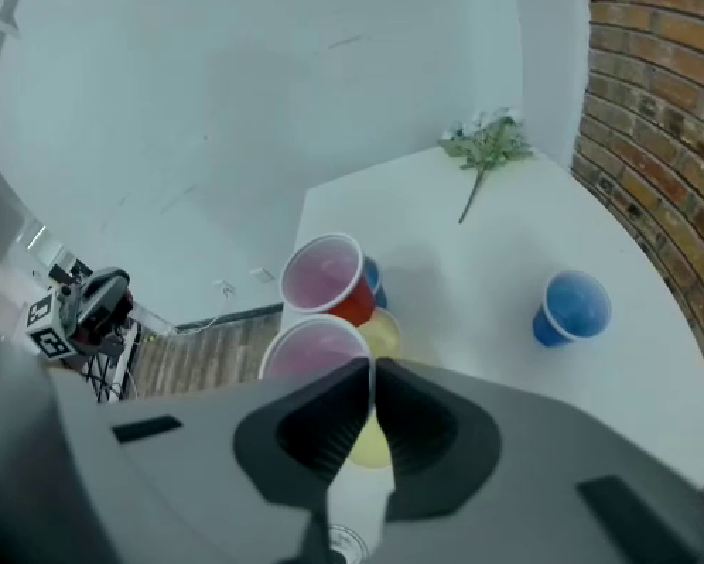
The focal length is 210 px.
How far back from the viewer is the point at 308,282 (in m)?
0.199

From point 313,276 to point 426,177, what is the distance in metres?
0.365

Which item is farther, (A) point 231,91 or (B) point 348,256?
(A) point 231,91

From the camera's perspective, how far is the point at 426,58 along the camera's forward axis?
33.9 centimetres

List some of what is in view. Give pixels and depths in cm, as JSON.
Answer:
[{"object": "red cup", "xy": [314, 348], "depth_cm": 13.5}]

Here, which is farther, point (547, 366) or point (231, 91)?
point (231, 91)

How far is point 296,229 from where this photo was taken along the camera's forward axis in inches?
32.57

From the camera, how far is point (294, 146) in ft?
1.809

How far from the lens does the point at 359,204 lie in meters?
0.448

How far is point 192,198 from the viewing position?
0.687 metres

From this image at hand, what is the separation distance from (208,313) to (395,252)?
161.8 centimetres

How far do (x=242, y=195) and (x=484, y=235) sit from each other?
76.2 centimetres

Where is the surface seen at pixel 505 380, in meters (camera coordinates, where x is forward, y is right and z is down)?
(0.194, 0.165, 0.115)

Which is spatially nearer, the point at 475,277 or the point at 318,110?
the point at 475,277

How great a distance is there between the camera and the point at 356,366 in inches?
4.07

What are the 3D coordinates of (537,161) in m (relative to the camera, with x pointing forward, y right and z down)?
(0.308, 0.393, -0.246)

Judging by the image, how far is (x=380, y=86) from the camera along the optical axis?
41.1 centimetres

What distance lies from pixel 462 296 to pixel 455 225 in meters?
0.131
